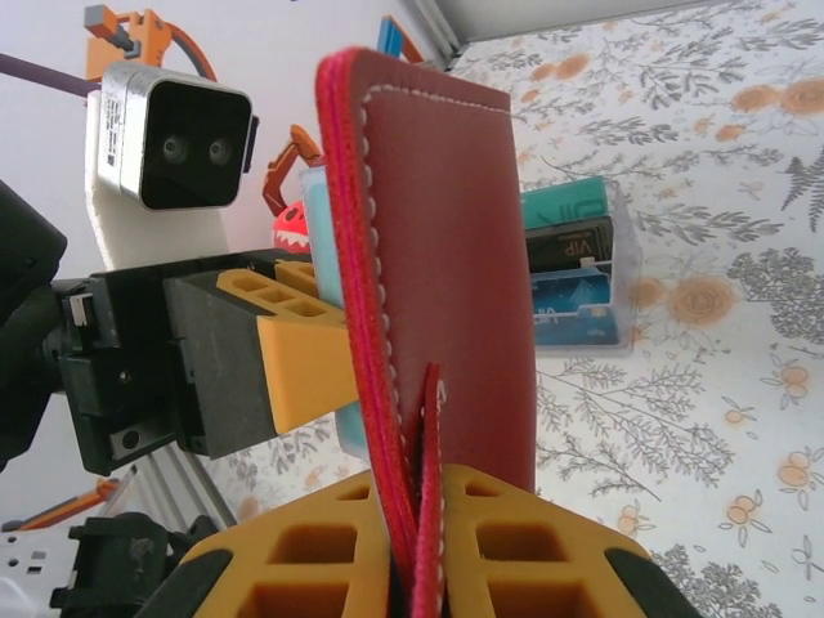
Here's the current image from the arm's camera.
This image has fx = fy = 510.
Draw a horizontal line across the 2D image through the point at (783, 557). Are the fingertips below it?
No.
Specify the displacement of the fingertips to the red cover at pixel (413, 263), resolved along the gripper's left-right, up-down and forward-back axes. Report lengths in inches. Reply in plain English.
Shift 0.0 inches to the left, 1.7 inches up and 0.2 inches forward.
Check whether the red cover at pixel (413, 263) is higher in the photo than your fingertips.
Yes.
